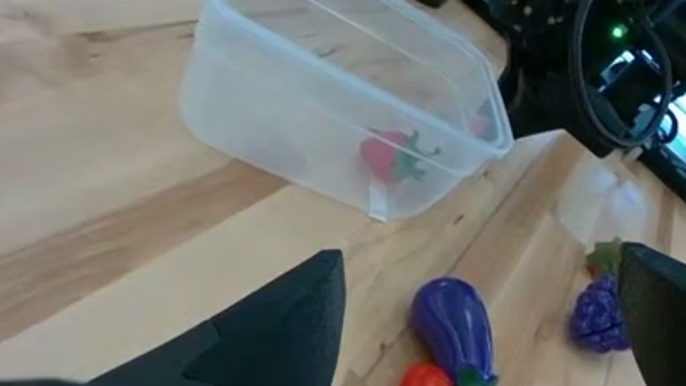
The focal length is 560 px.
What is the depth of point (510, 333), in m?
0.34
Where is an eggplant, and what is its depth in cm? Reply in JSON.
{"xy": [449, 321], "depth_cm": 27.6}
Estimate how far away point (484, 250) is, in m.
0.38
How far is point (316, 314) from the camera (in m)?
0.09
